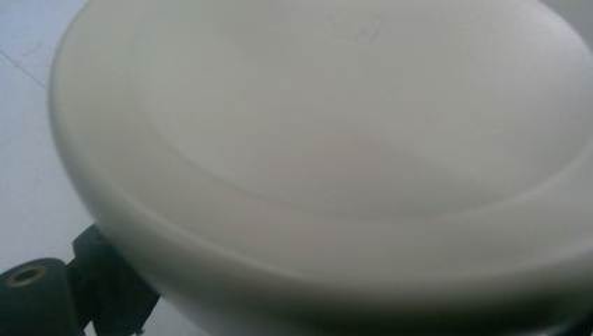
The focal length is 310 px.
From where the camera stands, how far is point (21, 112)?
0.661ft

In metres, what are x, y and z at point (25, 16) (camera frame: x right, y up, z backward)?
(-0.247, 0.139, -0.278)

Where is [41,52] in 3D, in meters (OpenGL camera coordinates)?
(-0.205, 0.093, -0.243)

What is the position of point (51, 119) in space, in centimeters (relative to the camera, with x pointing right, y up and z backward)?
(-13.5, 2.6, -16.6)

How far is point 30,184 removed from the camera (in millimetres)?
167

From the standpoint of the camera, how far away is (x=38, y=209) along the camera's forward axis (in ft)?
0.516

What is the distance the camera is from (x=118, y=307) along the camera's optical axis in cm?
6.3

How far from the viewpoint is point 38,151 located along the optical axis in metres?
0.181

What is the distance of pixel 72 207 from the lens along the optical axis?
157 mm

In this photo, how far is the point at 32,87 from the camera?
217mm

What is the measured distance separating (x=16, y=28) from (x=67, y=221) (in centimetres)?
22.7

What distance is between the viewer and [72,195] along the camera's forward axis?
0.532 ft

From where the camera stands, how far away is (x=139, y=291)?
69mm
